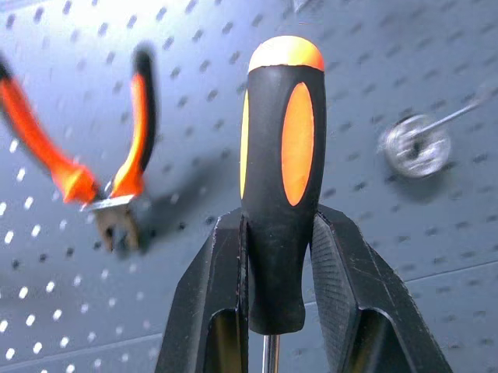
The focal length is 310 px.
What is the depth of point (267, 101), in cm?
8.3
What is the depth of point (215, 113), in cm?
23.7
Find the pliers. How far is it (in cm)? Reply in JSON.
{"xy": [75, 180], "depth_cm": 19.2}
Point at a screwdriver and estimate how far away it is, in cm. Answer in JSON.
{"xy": [284, 122], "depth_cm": 8.2}
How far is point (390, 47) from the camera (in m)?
0.235
